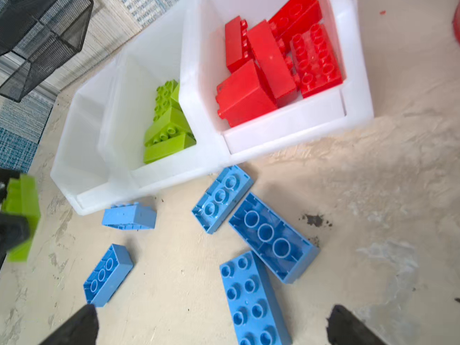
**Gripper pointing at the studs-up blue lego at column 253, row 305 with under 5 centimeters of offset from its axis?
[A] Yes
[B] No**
B

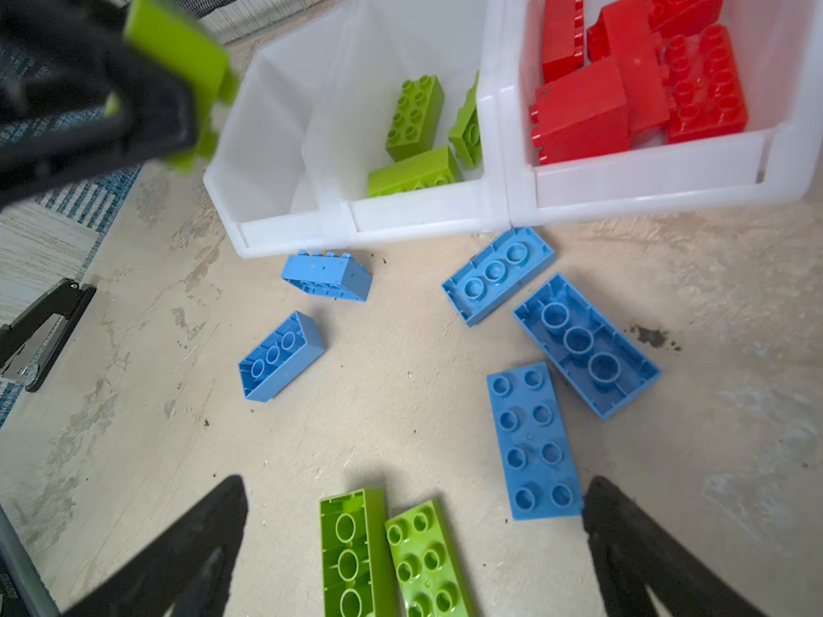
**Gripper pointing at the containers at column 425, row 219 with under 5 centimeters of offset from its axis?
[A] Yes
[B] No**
A

